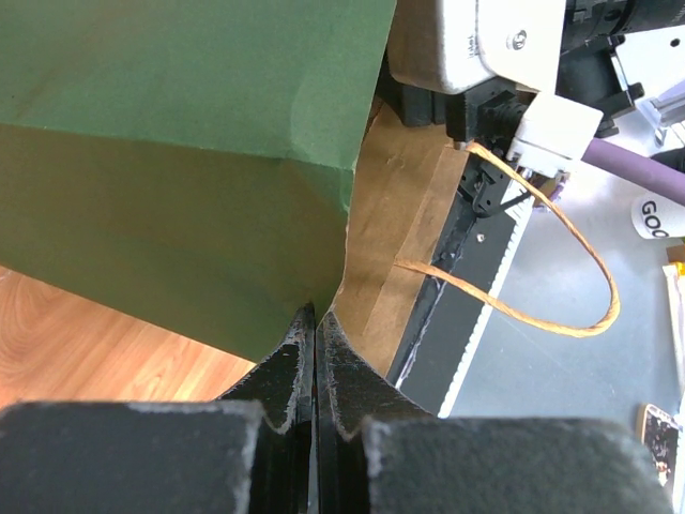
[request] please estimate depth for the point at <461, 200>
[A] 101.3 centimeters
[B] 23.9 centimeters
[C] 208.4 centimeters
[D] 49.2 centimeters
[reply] D
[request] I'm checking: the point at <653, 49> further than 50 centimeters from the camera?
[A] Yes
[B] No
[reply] B
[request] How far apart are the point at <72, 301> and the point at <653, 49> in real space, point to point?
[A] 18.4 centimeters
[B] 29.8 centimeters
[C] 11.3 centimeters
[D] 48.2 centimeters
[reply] D
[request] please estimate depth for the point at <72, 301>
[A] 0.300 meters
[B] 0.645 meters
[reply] A
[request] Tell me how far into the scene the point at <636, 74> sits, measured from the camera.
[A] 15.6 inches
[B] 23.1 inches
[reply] A
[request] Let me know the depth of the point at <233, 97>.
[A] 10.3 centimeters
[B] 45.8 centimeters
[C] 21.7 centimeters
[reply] A
